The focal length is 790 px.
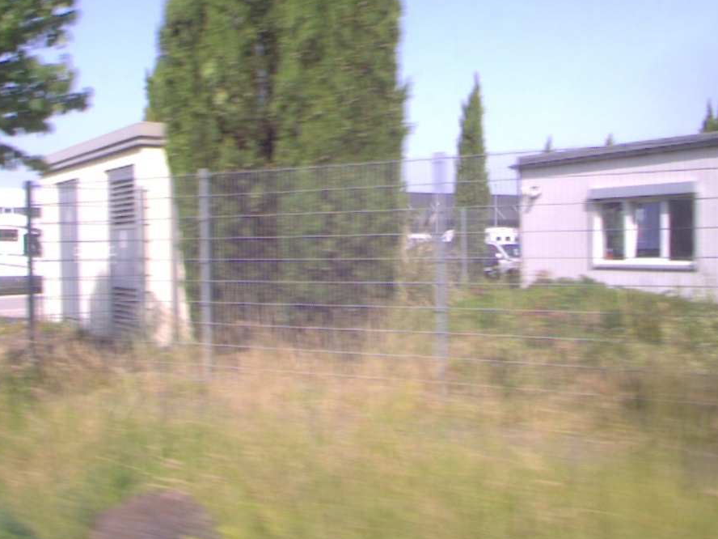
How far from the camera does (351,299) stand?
26.4 feet

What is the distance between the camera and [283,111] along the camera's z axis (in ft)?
26.9

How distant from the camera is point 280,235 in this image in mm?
9636

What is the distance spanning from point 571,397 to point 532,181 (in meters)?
11.1

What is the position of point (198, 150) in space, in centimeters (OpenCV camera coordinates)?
(-168, -120, 838)

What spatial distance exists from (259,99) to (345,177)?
145cm

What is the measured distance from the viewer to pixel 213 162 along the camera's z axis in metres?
8.38

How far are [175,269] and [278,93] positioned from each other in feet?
9.25

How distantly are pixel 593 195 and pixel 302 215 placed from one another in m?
8.73

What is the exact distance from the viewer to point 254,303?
845 cm

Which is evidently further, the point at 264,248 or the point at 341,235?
the point at 264,248

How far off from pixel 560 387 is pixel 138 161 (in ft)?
20.2

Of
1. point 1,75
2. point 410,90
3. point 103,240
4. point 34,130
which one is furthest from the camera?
point 103,240

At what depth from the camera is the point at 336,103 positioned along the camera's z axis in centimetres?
787

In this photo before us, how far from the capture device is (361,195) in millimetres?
7929

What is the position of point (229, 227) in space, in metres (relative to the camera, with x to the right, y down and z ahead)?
(-1.35, -0.43, 8.32)

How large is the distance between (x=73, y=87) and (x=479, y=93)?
1711 cm

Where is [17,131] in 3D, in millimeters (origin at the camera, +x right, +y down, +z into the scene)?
(-2474, -962, 5816)

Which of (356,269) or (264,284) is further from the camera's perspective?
(264,284)

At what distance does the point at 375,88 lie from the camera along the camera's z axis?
26.3 ft

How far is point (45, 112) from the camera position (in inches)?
223

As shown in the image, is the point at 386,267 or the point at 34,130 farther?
the point at 386,267

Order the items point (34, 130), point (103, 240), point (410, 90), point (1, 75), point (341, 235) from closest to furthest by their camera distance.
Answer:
point (34, 130), point (1, 75), point (341, 235), point (410, 90), point (103, 240)
